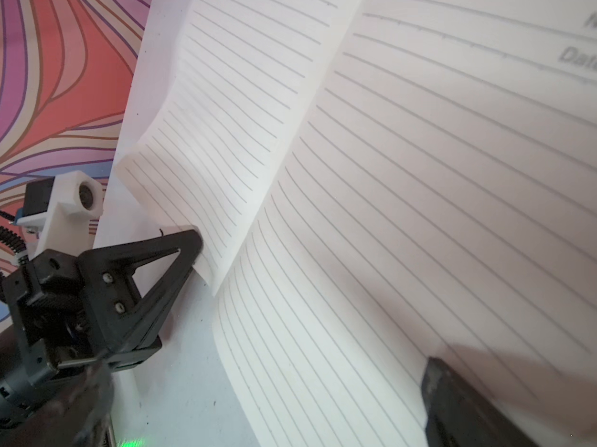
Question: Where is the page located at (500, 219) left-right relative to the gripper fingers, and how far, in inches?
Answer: 2.7in right

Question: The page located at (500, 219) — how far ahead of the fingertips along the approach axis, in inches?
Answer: 0.8in

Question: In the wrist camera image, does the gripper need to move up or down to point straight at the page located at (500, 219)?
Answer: up

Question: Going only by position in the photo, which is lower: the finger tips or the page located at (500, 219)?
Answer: the finger tips

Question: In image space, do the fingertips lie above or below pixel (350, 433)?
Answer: above

